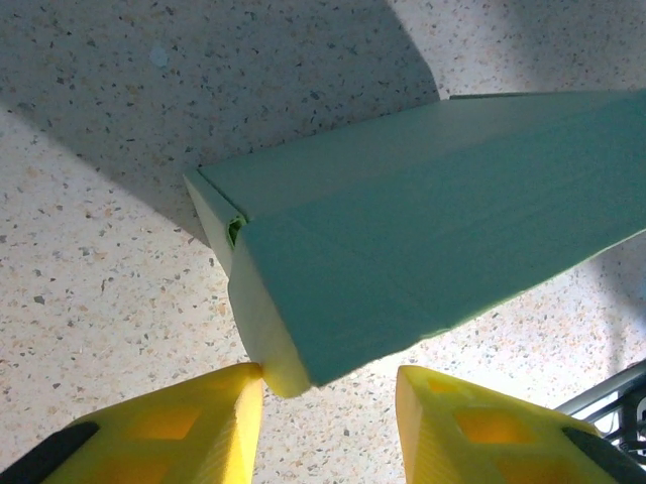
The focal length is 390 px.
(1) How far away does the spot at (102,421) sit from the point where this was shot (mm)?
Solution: Approx. 64 mm
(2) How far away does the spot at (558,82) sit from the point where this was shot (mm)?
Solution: Approx. 254 mm
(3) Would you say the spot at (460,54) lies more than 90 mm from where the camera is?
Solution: Yes
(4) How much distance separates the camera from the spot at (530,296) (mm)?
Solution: Approx. 274 mm
